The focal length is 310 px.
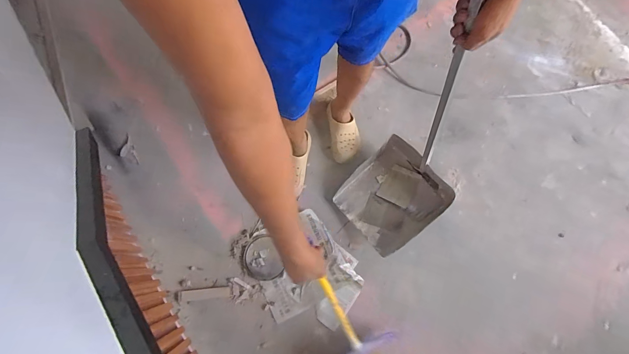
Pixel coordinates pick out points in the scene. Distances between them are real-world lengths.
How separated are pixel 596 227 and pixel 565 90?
2.037ft

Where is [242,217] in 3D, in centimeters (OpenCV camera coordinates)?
(-26.3, 15.0, 113.1)

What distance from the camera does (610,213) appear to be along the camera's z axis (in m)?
1.279

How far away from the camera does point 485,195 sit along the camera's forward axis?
1.225m

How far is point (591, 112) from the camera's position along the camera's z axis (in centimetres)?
139.4

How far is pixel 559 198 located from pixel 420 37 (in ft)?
3.073

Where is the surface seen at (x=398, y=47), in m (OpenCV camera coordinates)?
(0.387, -0.599, 1.421)

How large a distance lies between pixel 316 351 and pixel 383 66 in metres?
1.152

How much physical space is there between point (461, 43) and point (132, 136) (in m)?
1.204

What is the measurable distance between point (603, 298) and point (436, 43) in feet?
4.104

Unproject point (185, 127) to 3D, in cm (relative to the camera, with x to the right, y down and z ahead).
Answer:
(-52.0, -20.0, 123.9)

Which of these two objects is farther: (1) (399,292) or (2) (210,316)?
(1) (399,292)

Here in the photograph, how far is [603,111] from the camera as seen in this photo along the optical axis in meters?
1.399

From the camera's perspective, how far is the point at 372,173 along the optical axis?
1.181 metres

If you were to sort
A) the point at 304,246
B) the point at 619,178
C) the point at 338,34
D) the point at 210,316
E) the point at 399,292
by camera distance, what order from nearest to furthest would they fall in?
the point at 304,246 → the point at 338,34 → the point at 210,316 → the point at 399,292 → the point at 619,178

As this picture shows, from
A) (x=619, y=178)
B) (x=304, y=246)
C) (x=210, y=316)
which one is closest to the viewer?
(x=304, y=246)

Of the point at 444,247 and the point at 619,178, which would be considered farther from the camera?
the point at 619,178

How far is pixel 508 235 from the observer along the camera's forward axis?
3.913 ft

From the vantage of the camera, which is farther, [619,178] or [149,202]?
[619,178]

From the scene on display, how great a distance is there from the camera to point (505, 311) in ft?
3.731

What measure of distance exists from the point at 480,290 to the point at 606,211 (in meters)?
0.667

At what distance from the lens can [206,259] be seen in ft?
3.576

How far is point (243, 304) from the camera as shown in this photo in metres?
1.067
